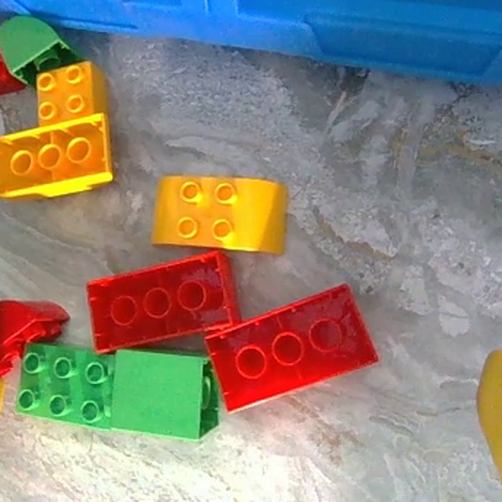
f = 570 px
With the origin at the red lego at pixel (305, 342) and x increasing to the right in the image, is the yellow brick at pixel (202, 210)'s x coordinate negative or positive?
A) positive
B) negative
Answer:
B) negative
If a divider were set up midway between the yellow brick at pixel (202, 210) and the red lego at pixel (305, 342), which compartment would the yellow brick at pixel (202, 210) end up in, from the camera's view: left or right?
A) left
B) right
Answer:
A) left
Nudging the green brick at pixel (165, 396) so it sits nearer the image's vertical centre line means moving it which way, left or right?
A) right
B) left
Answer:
A) right
